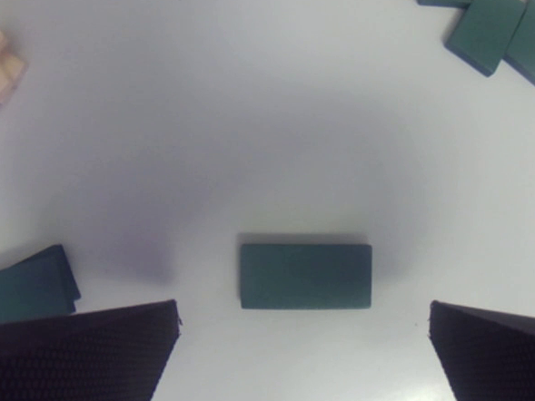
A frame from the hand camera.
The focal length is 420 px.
[INFO] length of the single dark green brick: 4.2 cm
[INFO] the single dark green brick aperture needed: 2.1 cm
